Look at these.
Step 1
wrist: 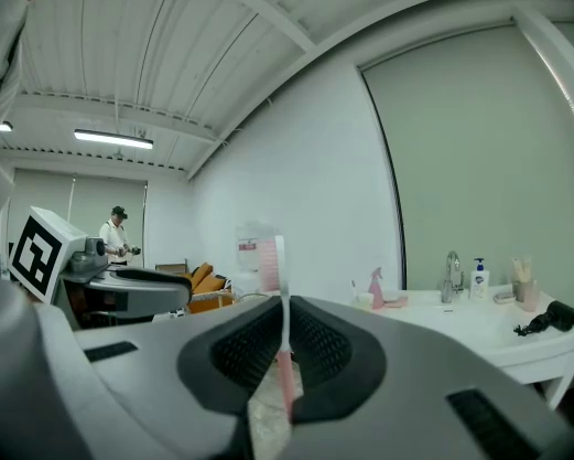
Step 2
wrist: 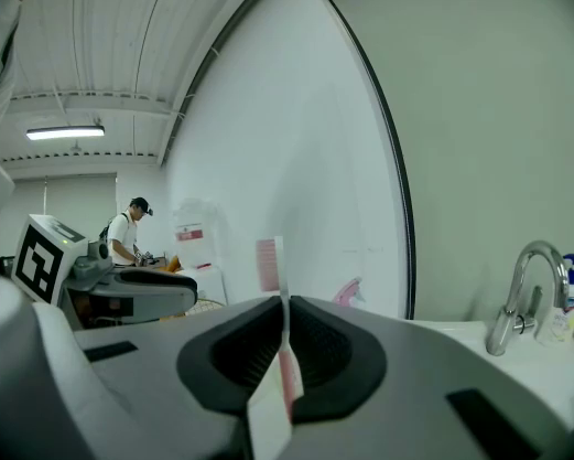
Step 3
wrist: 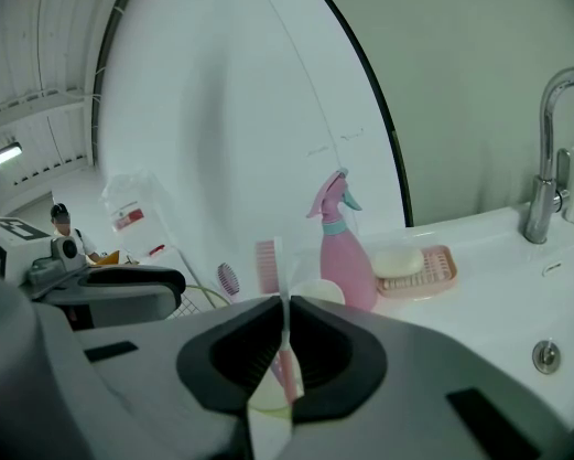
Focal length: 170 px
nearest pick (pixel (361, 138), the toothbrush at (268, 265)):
the toothbrush at (268, 265)
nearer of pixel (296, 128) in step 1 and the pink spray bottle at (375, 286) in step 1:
the pink spray bottle at (375, 286) in step 1
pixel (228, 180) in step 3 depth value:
0.45 meters
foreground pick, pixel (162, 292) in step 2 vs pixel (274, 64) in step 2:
pixel (162, 292) in step 2
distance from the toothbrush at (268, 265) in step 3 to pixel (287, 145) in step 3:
0.29 meters
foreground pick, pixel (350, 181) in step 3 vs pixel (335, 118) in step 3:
pixel (335, 118) in step 3
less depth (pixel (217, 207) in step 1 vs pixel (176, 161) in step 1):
pixel (217, 207) in step 1
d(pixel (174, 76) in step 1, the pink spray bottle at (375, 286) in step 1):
2.68 meters
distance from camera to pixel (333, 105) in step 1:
1.06 meters
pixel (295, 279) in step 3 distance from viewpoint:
0.37 meters
